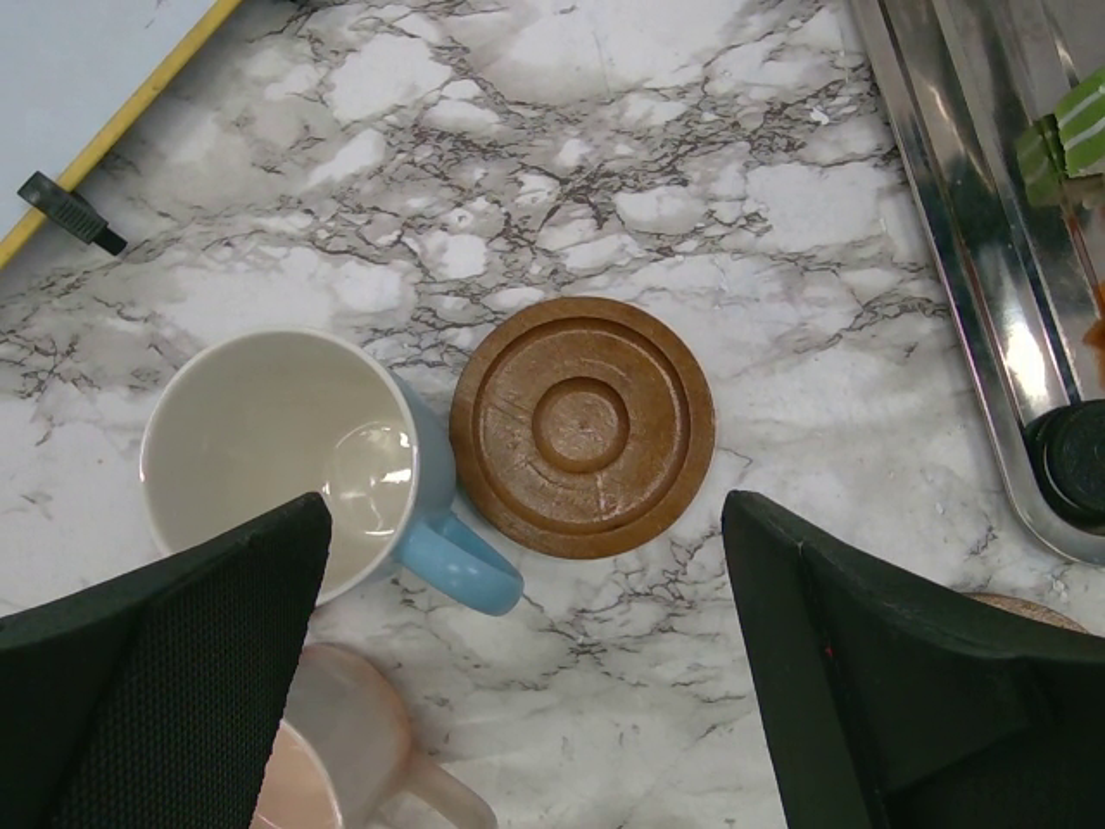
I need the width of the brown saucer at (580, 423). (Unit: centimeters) Approximately 10.8 centimeters.
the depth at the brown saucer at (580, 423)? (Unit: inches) Approximately 11.2 inches.
